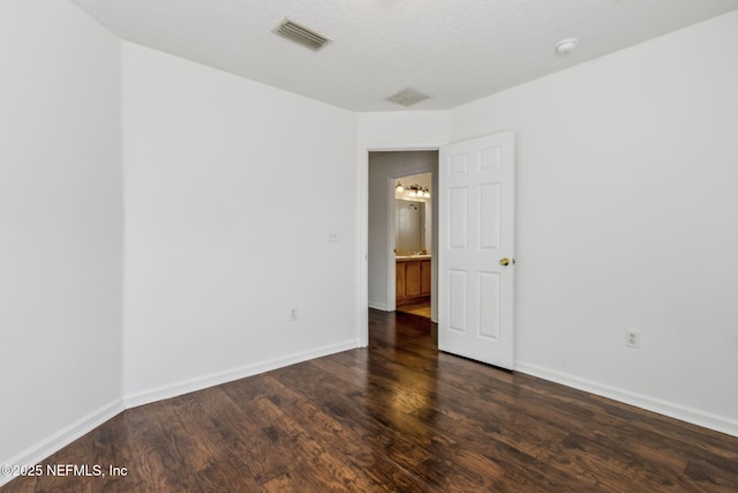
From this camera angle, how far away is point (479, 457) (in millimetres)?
1773

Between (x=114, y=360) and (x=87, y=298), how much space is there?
19.2 inches

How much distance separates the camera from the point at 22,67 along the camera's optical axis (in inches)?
66.8

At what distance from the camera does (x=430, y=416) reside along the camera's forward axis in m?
2.20

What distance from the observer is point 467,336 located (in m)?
3.30

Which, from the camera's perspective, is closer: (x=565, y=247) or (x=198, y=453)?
(x=198, y=453)

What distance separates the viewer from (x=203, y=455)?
1805mm

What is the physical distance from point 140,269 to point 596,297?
3.37 metres

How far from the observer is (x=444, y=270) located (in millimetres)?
3531

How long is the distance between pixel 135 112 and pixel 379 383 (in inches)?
106

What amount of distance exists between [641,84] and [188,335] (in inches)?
148

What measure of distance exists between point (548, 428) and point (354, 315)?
2.07 metres

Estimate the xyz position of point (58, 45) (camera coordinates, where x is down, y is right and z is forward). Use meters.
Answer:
(-1.12, -1.73, 1.87)

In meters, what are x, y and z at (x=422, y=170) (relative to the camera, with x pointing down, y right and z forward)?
(-1.09, 0.77, 4.82)

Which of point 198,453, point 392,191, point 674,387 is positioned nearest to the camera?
point 198,453

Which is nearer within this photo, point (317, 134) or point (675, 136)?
point (675, 136)

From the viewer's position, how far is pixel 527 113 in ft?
9.68

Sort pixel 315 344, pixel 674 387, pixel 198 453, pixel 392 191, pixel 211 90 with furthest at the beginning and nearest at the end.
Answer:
pixel 392 191, pixel 315 344, pixel 211 90, pixel 674 387, pixel 198 453

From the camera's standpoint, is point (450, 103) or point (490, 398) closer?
point (490, 398)

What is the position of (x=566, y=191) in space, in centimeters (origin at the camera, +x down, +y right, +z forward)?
(-45, 161, 272)

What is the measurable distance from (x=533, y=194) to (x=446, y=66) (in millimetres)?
1302

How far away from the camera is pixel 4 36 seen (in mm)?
1614

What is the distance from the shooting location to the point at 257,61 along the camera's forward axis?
257 cm
